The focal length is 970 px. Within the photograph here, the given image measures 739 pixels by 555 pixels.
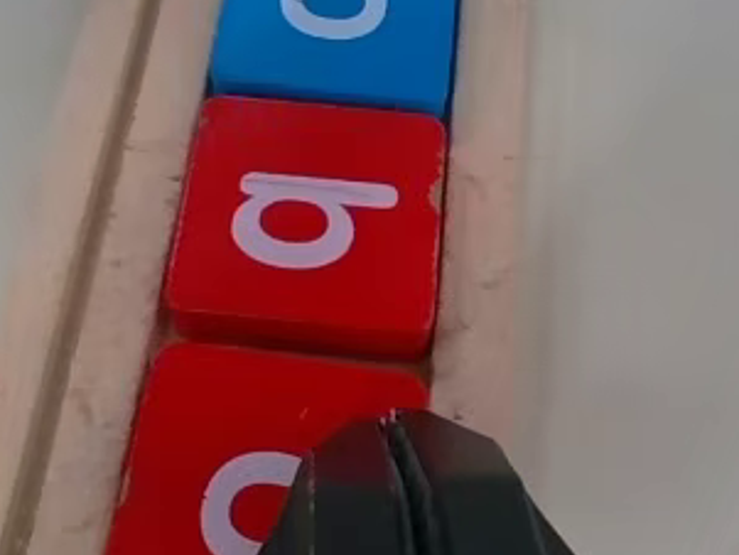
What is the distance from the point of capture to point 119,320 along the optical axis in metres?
0.116

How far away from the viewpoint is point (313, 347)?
110mm

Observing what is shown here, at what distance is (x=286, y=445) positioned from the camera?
99 mm

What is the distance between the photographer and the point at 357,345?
11.0 cm

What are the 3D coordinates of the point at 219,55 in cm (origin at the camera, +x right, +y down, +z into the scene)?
(-2.0, -2.9, 13.1)

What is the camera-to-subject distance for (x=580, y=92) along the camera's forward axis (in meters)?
0.163

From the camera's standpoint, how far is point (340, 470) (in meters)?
0.074

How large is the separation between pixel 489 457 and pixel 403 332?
0.035 meters

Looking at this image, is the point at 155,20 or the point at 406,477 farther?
the point at 155,20

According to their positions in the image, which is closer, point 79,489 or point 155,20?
point 79,489

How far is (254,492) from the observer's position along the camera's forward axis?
0.096 metres

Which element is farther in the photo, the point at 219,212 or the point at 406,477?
the point at 219,212

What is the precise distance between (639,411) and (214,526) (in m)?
0.067

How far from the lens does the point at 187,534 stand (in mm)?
94

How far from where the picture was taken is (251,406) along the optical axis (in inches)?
4.01

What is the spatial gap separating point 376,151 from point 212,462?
4.8 centimetres

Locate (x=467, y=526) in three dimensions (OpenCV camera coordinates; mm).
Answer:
(7, 18, 69)

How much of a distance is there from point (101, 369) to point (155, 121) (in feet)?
0.126

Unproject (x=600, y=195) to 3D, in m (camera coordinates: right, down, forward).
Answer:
(0.036, -0.012, 0.153)

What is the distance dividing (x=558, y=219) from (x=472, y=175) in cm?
2.9

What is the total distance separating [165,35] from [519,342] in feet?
0.217
